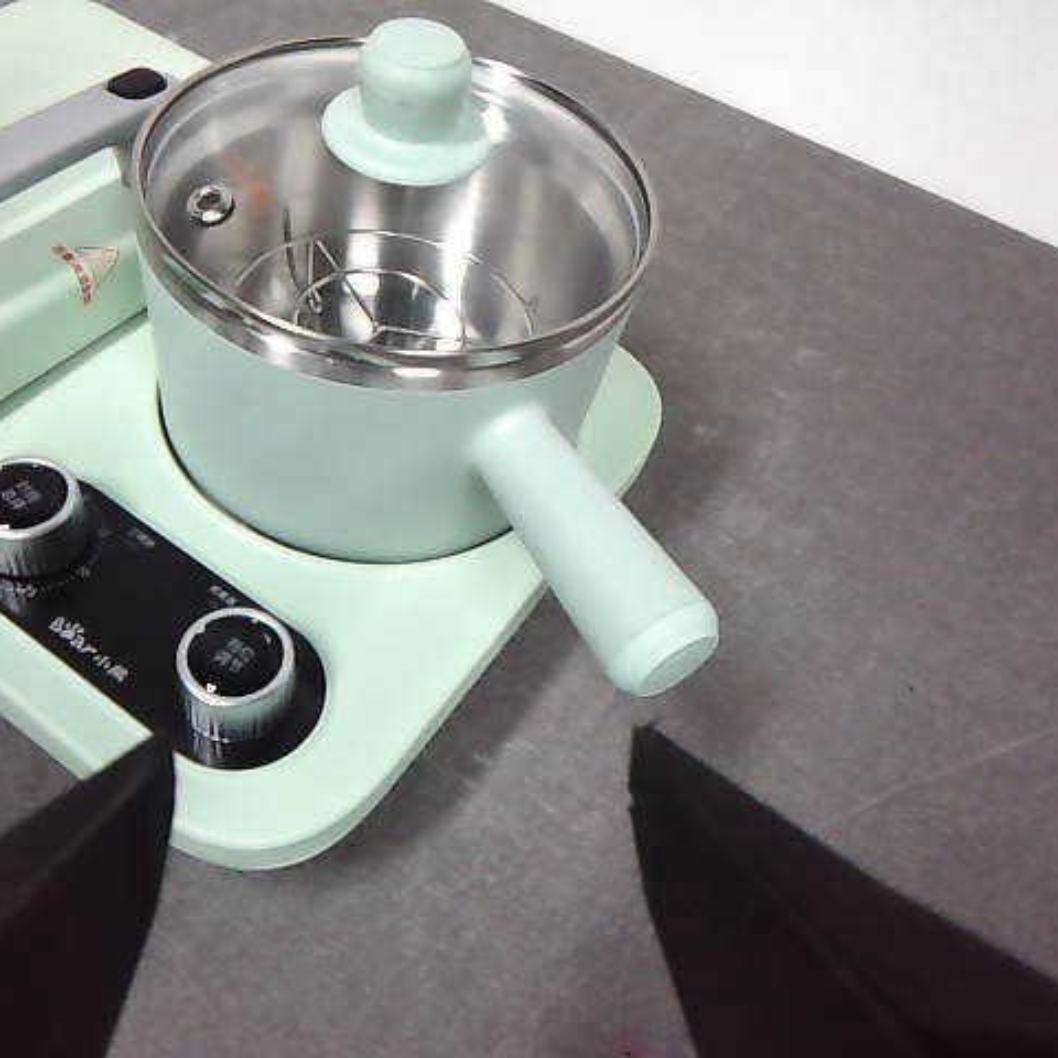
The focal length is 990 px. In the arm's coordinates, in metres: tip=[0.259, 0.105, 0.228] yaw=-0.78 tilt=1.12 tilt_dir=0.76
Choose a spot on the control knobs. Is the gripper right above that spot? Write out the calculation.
Control knobs: at (236, 668)
Where the gripper would land: below the picture
Offset right in the picture ≈ -0.037 m
Offset up in the picture ≈ 0.097 m
Picture right, in the arm's axes = (cos(yaw), sin(yaw)) = (cos(-0.78), sin(-0.78)) = (0.711, -0.703)
Picture up, in the arm's axes = (-sin(yaw), cos(yaw)) = (0.703, 0.711)
Move = offset right · picture right + offset up · picture up = -0.037 · (0.711, -0.703) + 0.097 · (0.703, 0.711) = (0.042, 0.095) m
Target = tip + move = (0.259, 0.105) + (0.042, 0.095) = (0.301, 0.200) m
Distance to move = √(0.042² + 0.095²) = 0.104 m
Lined up (within 0.02 m)? 0.104 ≥ 0.02, so no
